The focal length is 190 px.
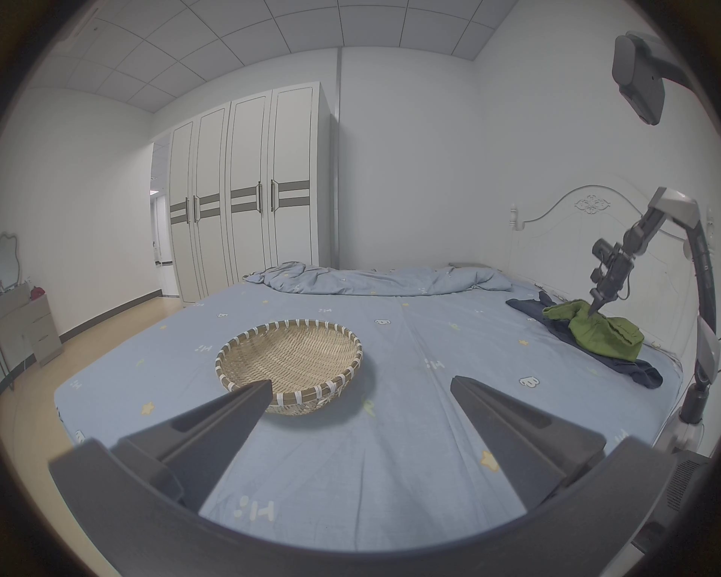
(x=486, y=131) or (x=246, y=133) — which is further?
(x=486, y=131)

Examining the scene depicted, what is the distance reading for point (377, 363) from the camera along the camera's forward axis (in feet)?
1.40

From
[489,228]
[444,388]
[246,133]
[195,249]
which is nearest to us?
[444,388]

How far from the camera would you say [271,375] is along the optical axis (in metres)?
0.36

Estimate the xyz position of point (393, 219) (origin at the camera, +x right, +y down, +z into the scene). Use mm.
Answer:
(305, -671, 1816)

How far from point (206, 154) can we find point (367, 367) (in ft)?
6.66

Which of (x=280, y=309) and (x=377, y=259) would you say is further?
(x=377, y=259)

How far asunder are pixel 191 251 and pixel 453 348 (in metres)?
2.11

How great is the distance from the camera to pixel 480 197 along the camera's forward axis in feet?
5.61

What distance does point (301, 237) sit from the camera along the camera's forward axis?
1383mm

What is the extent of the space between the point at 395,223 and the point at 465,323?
1.43 metres

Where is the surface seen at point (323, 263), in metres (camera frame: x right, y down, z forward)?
(-0.316, -0.207, 1.575)

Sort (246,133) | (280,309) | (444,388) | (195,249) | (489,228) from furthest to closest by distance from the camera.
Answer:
(489,228), (195,249), (246,133), (280,309), (444,388)

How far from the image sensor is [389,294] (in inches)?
35.39

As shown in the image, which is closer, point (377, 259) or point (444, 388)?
point (444, 388)

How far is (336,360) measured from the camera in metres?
0.41

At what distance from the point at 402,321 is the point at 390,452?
440mm

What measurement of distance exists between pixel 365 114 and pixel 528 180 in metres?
1.58

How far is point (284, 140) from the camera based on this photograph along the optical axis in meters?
1.16

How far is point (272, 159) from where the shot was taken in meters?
1.20

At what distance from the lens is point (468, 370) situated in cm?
38.6

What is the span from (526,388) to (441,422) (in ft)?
0.72

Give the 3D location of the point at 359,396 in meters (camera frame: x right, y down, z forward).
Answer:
(-0.006, 0.199, 0.332)
